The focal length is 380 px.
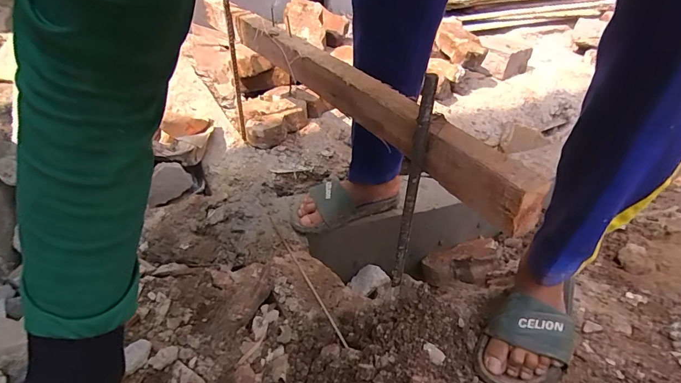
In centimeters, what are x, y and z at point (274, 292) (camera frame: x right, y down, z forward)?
(-11.3, 17.2, 66.3)

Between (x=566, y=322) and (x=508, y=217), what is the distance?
27.2 cm

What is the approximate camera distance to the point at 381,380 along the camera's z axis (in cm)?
47.4

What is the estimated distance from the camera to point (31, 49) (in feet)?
0.764

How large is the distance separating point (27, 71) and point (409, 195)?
1.291 ft

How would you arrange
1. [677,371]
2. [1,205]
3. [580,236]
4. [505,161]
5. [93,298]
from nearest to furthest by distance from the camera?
[93,298], [505,161], [580,236], [677,371], [1,205]

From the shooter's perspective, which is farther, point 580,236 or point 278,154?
point 278,154

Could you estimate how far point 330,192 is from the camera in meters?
0.838

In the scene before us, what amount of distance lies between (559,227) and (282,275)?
1.458 ft

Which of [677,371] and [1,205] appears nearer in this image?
[677,371]

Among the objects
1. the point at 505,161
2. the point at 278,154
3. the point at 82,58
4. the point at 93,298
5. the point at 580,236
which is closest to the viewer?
the point at 82,58

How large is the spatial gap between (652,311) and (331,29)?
46.93 inches

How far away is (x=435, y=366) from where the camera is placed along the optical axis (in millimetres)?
497

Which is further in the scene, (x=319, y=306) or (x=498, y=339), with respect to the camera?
(x=319, y=306)

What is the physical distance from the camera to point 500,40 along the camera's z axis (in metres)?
1.790

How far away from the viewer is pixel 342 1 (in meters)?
1.849

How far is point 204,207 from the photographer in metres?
0.783

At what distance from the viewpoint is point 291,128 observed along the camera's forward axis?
1.073 m

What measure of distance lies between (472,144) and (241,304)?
1.401ft

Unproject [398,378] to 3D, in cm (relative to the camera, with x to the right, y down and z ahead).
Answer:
(7.2, 23.1, 47.4)

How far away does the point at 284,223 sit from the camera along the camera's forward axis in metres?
0.824

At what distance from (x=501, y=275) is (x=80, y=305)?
666 millimetres

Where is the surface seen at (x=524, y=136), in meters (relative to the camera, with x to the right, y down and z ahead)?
(0.647, -0.194, 1.317)
